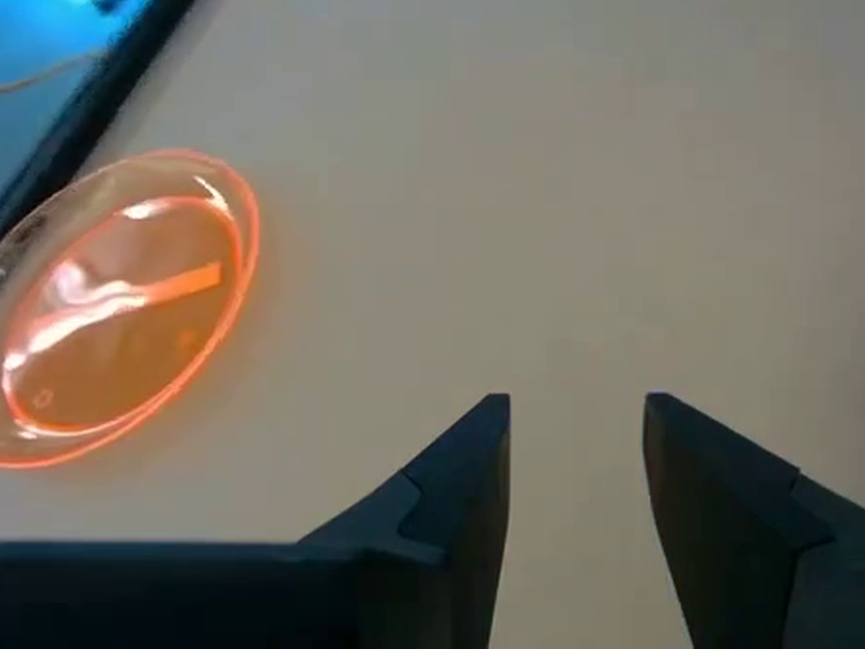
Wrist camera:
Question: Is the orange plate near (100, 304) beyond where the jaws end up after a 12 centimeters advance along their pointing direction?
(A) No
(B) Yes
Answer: B

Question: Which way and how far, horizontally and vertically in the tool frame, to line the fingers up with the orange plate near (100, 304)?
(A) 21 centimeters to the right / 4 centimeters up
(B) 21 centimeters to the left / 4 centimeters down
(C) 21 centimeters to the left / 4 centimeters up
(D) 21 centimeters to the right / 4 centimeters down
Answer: B

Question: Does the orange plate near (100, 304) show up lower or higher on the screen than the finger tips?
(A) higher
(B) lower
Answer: A

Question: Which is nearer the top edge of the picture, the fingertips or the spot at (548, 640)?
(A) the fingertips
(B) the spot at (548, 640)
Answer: A

